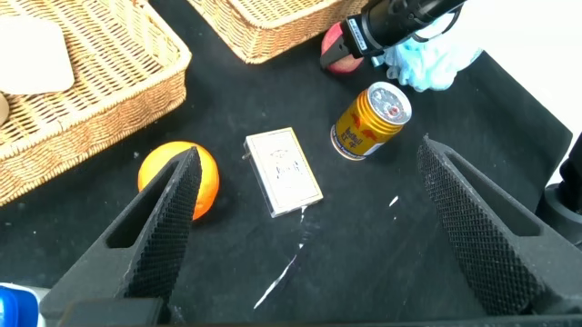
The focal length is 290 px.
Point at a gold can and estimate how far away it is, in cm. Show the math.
Position in the image: (373, 121)
Opposite edges: (339, 152), (400, 91)
Size in pixels = sqrt((400 - 339)^2 + (152 - 91)^2) = 86 px
Actual size ≈ 10.6 cm
Depth = focal length * actual size / size in pixels = 290 * 10.6 / 86 = 35.7 cm
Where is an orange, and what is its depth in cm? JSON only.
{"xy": [160, 155], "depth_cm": 25.0}
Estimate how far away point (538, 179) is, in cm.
51.3
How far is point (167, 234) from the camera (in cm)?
8.7
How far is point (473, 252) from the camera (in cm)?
9.1
